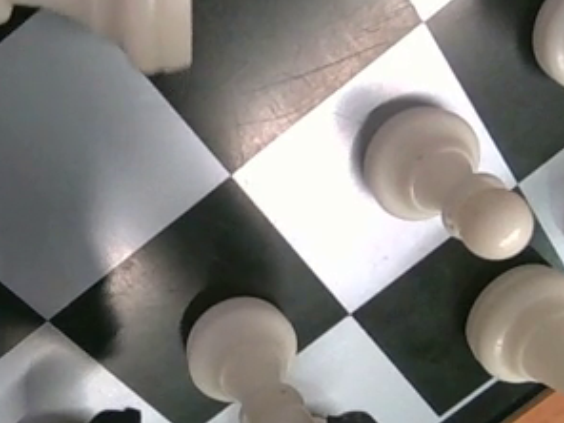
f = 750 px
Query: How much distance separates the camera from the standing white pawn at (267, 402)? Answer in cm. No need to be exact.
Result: 10 centimetres.
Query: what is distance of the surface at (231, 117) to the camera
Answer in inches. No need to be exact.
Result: 4 inches.
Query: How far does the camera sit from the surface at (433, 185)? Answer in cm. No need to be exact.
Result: 9 centimetres.
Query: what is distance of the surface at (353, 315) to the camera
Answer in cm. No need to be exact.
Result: 12 centimetres.
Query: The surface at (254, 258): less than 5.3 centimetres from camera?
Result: No.
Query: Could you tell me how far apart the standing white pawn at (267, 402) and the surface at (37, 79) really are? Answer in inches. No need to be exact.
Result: 2 inches.
